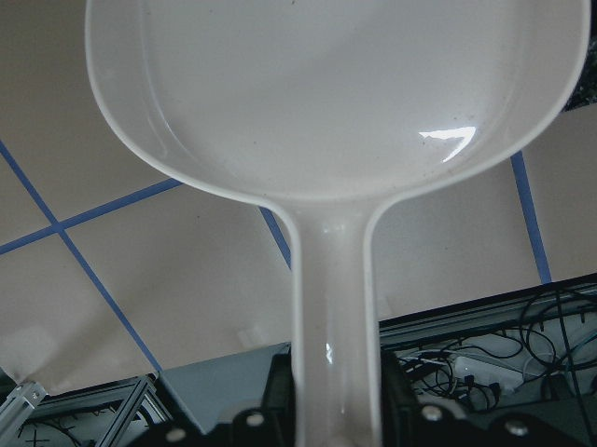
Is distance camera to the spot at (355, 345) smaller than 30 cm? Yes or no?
Yes.
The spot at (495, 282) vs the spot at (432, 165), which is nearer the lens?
spot at (432, 165)
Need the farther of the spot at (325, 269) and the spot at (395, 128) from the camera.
spot at (395, 128)
